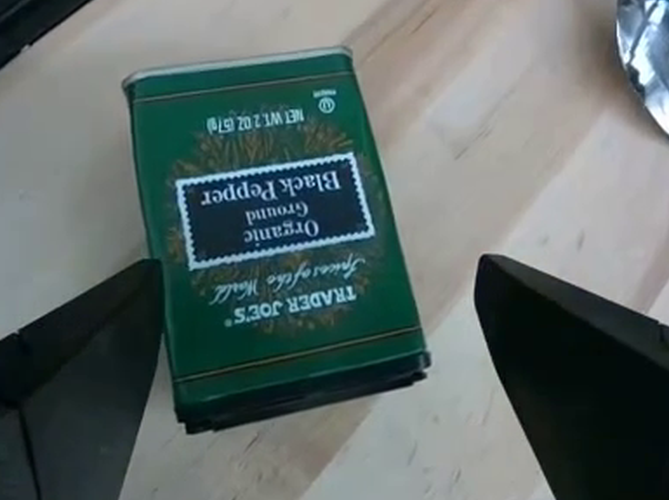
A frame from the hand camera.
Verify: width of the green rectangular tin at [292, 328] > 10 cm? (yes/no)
no
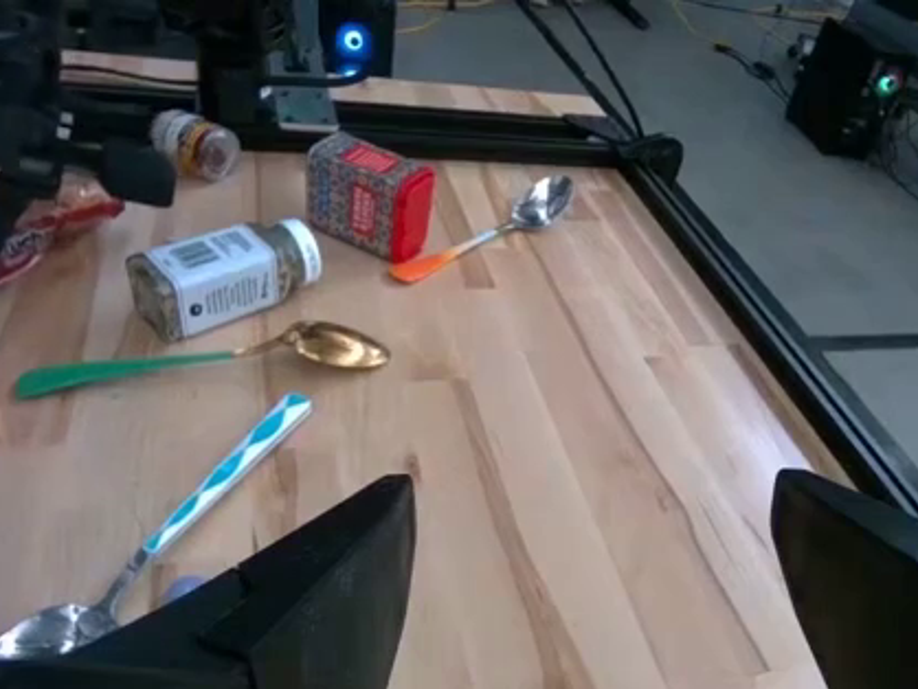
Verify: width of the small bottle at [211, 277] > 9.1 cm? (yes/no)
no
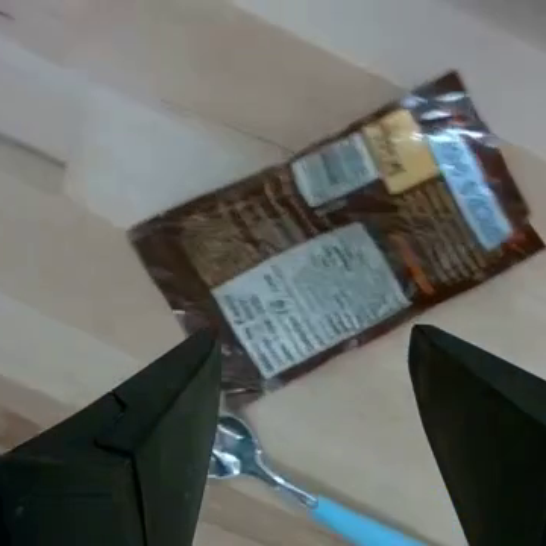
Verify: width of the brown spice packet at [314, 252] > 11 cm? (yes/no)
no
